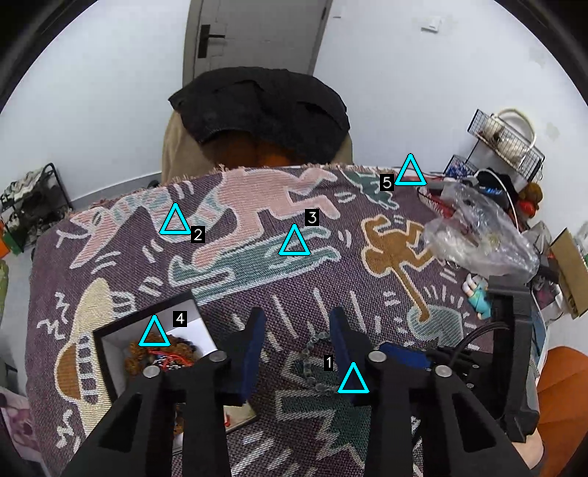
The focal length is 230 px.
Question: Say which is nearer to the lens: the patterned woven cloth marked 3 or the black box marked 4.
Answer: black box

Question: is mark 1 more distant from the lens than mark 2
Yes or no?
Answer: No

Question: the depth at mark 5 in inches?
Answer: 22.7

